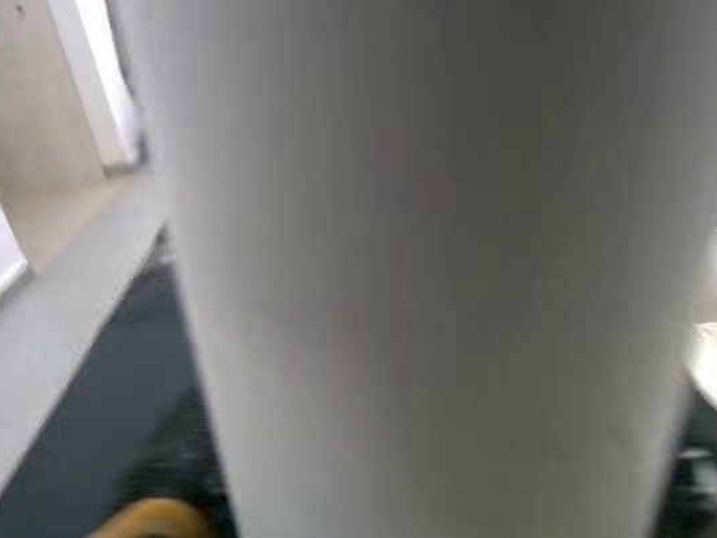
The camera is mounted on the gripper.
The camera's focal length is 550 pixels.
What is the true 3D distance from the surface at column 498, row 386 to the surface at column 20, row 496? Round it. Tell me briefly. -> 13 inches or so.
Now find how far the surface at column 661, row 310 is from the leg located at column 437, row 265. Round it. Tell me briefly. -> Roughly 1 inch in a straight line.
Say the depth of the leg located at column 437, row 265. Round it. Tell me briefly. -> Depth: 2 inches.
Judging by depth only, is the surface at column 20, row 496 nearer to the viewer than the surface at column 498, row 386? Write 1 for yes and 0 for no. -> 0
